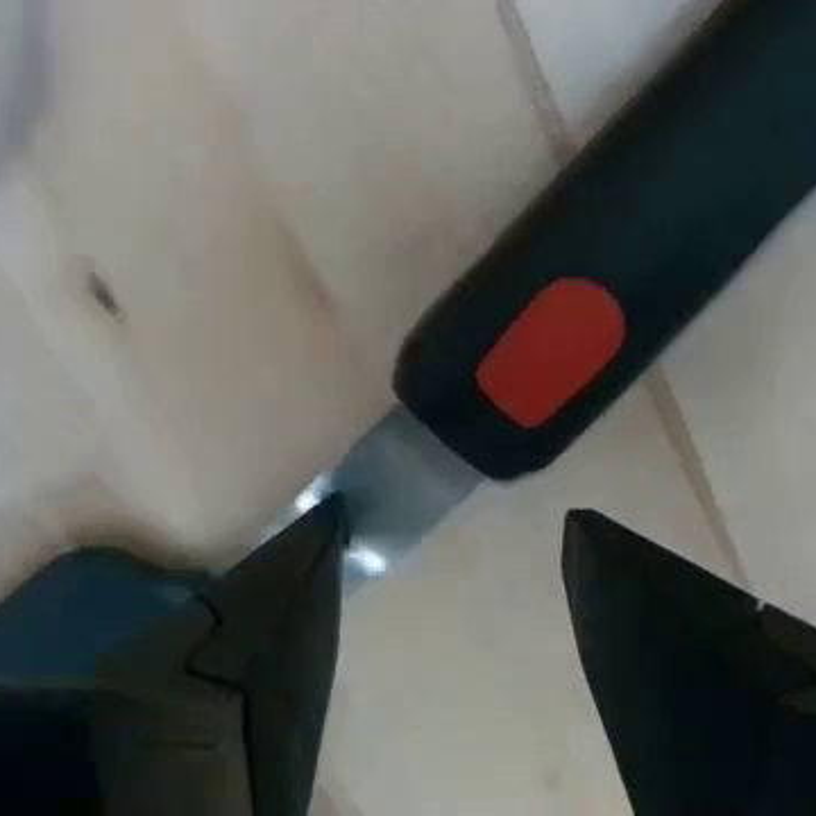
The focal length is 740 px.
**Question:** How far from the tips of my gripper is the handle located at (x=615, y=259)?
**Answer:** About 45 mm

